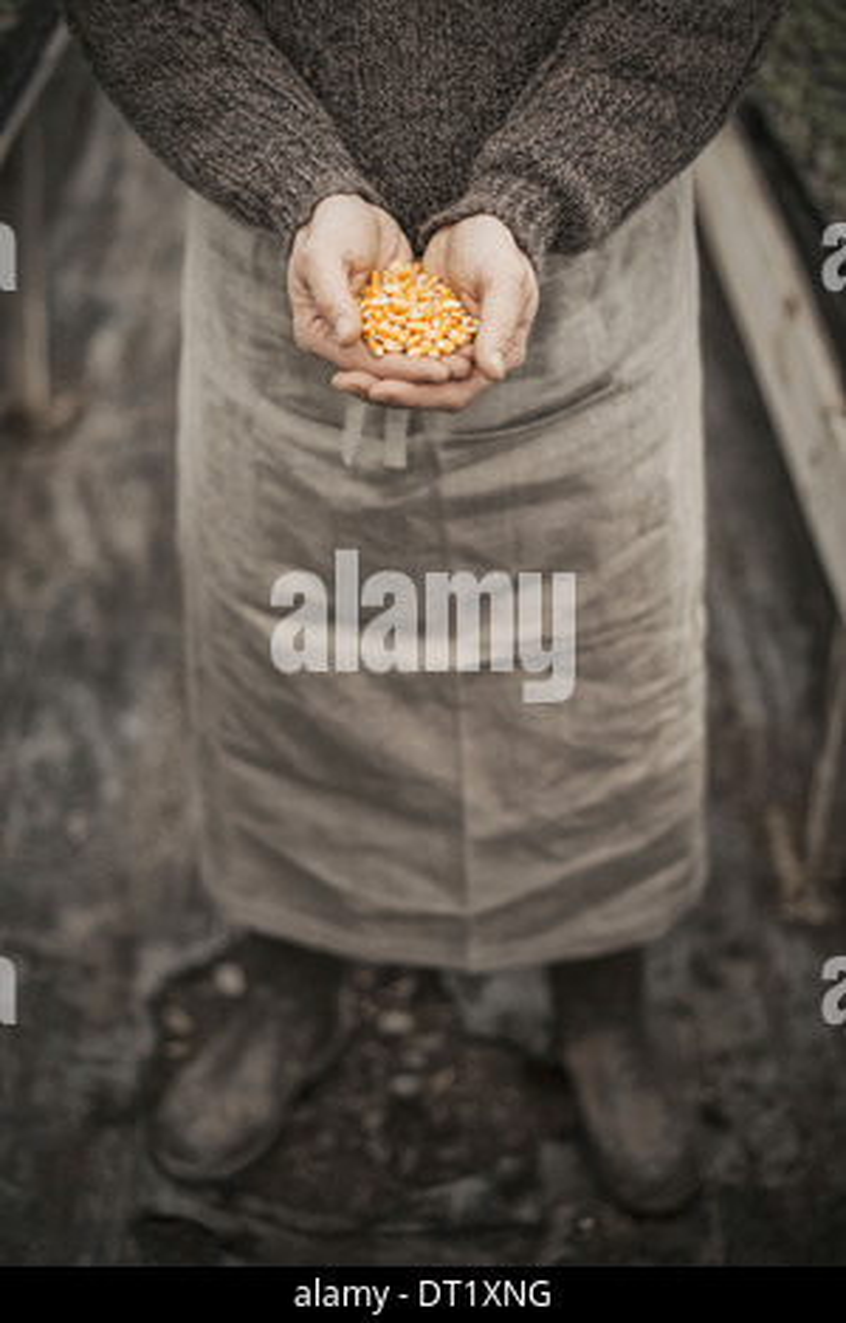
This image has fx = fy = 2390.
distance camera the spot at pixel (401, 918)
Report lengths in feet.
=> 7.2 ft
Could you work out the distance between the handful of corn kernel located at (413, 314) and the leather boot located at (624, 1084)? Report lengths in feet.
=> 2.8 ft
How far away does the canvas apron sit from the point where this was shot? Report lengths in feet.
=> 6.3 ft
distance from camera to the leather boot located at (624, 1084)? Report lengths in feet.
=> 7.4 ft
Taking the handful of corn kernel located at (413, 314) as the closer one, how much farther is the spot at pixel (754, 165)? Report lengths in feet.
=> 2.8 ft
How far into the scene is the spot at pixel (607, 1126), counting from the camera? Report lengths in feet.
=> 7.4 ft
